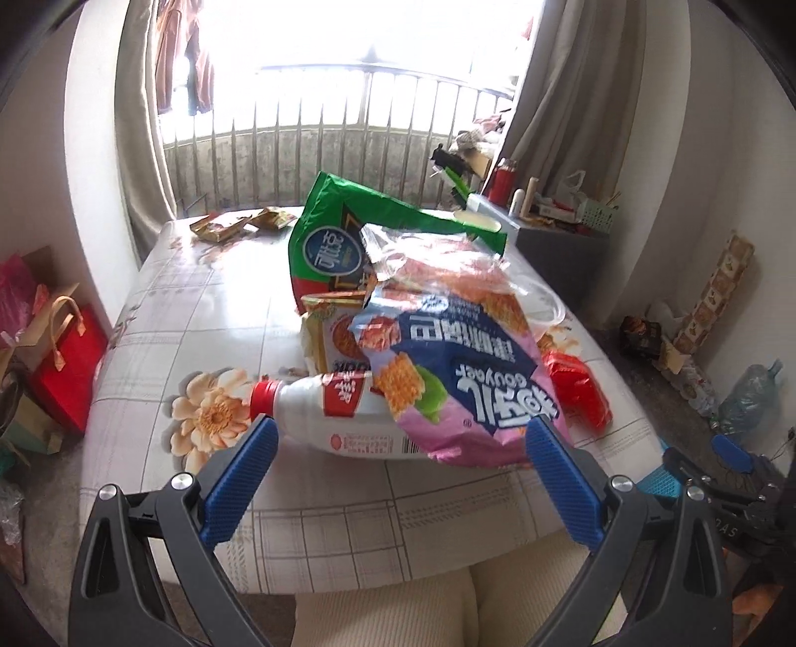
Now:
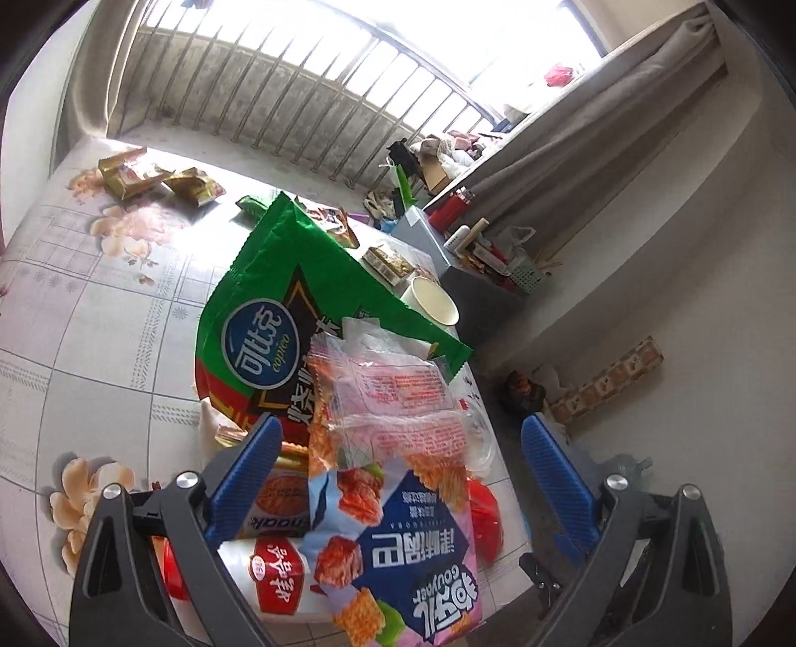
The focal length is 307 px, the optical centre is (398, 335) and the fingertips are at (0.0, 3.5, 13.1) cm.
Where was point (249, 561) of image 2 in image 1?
[322, 377]
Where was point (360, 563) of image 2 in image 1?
[399, 333]
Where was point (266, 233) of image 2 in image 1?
[318, 193]
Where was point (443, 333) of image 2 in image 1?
[479, 229]
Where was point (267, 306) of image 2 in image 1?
[330, 231]
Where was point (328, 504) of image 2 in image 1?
[372, 298]
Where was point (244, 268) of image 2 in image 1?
[309, 213]
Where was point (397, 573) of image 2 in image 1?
[436, 346]
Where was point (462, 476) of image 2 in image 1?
[514, 308]
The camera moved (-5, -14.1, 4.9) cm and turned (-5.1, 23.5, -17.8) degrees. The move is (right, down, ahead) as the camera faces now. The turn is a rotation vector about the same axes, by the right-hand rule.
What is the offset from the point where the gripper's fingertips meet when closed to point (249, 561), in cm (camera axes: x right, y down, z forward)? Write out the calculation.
Match in image 1: (322, 377)
Lens distortion: too large to triangulate
Estimated depth ≈ 11.8 cm
Right of the camera ≈ -8.1 cm
Down from the camera ≈ 12.3 cm
Offset = (right, down, depth) - fingertips = (-8.1, 12.3, 11.8) - (0.0, 3.5, 13.1) = (-8.1, 8.8, -1.3) cm
Would the fingertips close on that exact spot? no
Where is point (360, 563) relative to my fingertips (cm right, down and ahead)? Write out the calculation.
Match in image 1: (399, 333)
Lens distortion: too large to triangulate
Estimated depth ≈ 12.1 cm
Right of the camera ≈ -1.9 cm
Down from the camera ≈ 11.3 cm
Offset = (right, down, depth) - fingertips = (-1.9, 11.3, 12.1) - (0.0, 3.5, 13.1) = (-1.9, 7.8, -1.0) cm
Would the fingertips close on that exact spot? no
